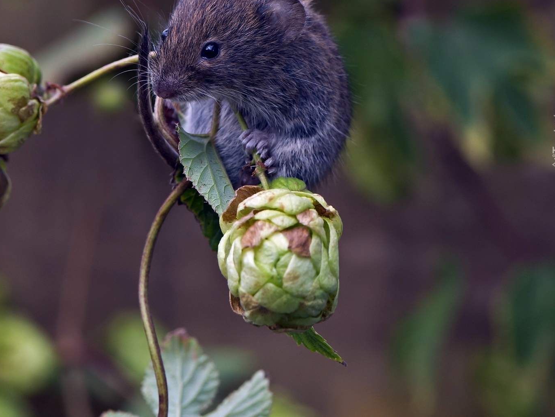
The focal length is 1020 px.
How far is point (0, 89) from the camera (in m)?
0.197
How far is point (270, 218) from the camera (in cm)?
17.3
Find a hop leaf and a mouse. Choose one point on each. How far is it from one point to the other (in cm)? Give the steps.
Hop leaf: pixel (205, 169), depth: about 18.7 cm
Mouse: pixel (254, 74), depth: about 22.0 cm
Difference across the image: about 2.3 cm
Depth difference = 22.0 - 18.7 = 3.3 cm
Straight-line distance = sqrt(difference across the image^2 + depth difference^2) = sqrt(2.3^2 + 3.3^2) = 4.0 cm
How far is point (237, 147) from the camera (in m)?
0.220
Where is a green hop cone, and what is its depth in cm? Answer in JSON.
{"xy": [280, 255], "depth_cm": 17.0}
